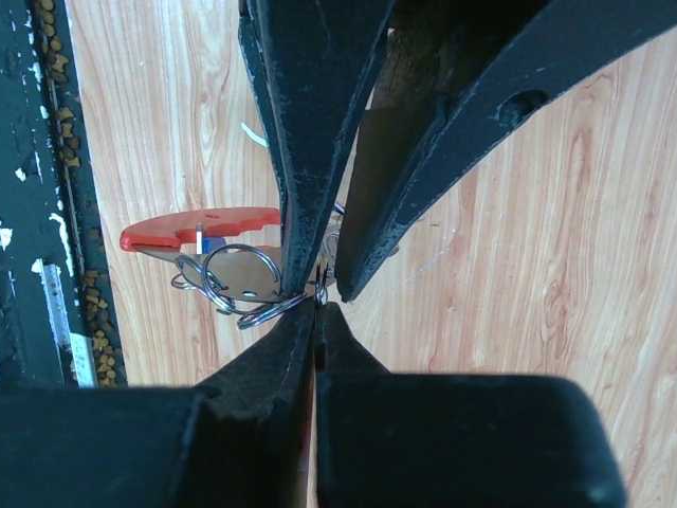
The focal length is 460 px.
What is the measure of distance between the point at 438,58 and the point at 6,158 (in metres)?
0.300

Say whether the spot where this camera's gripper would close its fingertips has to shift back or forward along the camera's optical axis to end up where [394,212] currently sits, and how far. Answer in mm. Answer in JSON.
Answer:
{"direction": "back", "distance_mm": 46}

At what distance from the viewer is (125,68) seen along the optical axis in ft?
0.904

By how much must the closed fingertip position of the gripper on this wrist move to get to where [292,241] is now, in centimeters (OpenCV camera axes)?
(-0.4, -2.0, -4.0)

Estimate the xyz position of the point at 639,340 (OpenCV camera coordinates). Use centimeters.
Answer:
(29.4, 8.4, 44.2)

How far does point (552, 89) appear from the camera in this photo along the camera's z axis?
2.94 inches

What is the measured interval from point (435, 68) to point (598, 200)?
357 millimetres

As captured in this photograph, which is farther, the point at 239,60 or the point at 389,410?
the point at 239,60

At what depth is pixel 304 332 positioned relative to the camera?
0.111 metres

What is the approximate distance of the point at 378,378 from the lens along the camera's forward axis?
1.36 inches

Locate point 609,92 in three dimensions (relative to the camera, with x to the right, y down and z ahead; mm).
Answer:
(209, -124, 348)

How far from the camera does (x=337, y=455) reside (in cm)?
3.1

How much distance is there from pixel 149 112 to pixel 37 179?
0.276 feet

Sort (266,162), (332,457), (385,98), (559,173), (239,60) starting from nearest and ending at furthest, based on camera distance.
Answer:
(332,457)
(385,98)
(239,60)
(266,162)
(559,173)

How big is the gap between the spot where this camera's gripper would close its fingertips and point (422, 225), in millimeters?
219

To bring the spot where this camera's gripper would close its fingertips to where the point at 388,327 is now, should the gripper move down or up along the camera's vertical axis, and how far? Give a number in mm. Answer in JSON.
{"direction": "down", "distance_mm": 44}

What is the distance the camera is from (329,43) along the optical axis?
0.216 feet

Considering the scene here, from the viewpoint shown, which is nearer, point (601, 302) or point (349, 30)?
point (349, 30)

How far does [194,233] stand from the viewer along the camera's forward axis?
156 mm

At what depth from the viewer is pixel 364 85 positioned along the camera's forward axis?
7.4 centimetres

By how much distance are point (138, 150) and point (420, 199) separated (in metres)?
0.250

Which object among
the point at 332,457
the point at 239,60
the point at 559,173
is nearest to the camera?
the point at 332,457

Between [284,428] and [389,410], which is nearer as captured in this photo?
[389,410]

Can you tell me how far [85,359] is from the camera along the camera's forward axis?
333 millimetres

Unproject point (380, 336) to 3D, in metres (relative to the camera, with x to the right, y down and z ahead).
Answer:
(0.035, 0.068, 0.378)

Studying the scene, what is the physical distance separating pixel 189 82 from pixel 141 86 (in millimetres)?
30

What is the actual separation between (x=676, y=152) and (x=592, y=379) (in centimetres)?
22.2
